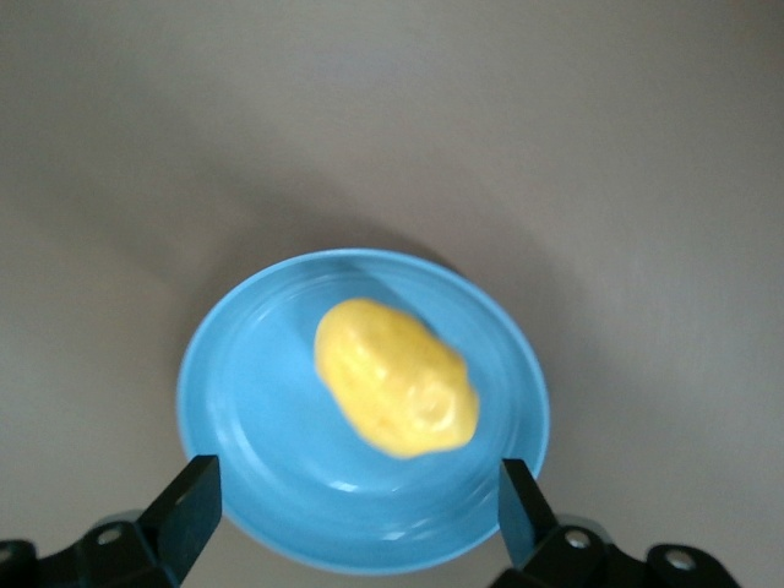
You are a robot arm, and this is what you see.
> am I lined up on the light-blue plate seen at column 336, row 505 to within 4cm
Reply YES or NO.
NO
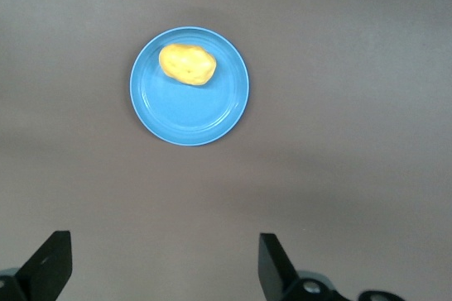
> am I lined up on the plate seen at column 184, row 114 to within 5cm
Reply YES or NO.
YES
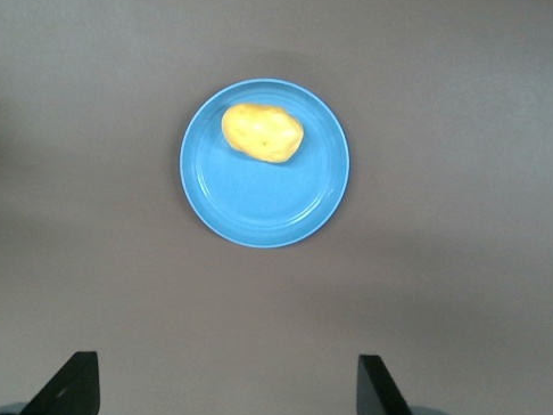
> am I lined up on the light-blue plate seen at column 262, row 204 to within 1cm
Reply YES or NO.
NO
